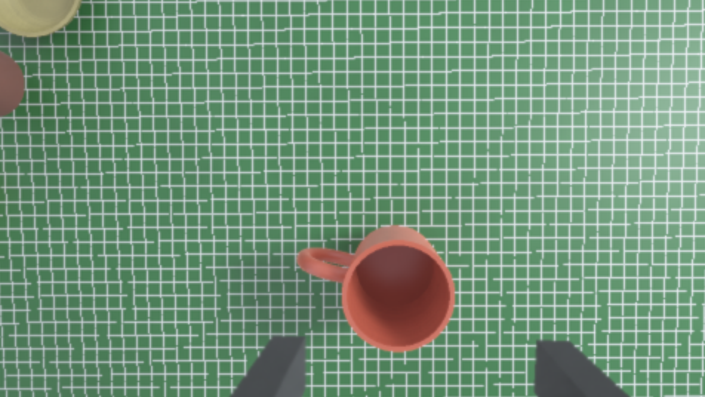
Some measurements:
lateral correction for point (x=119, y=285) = left
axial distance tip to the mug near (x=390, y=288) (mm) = 195
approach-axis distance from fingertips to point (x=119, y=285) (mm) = 197
